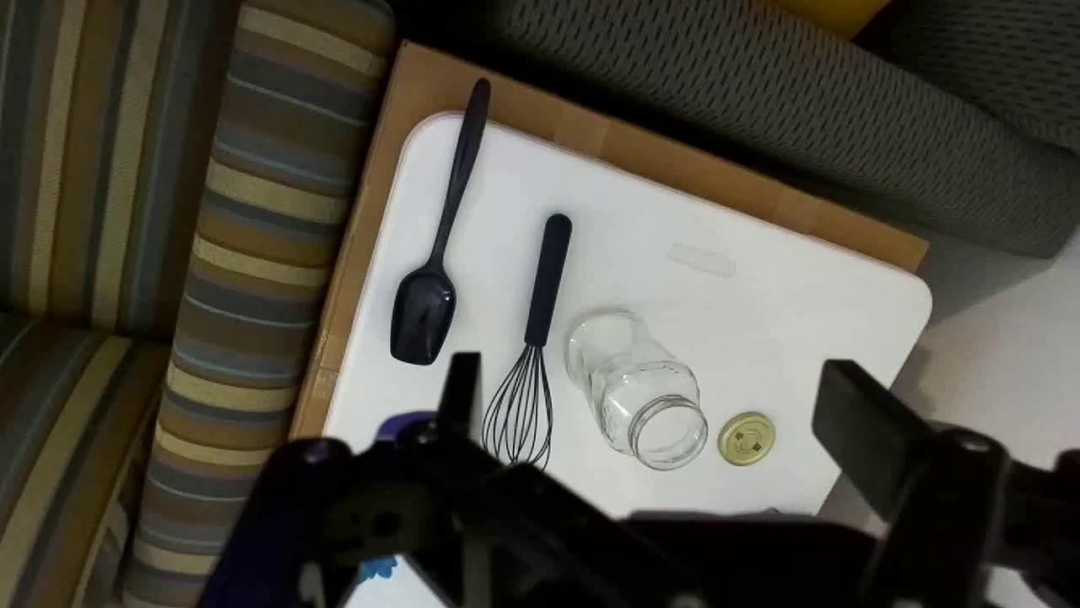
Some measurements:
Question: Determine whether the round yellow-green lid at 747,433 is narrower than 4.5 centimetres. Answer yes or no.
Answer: No

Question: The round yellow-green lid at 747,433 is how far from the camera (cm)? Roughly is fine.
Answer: Approximately 70 centimetres

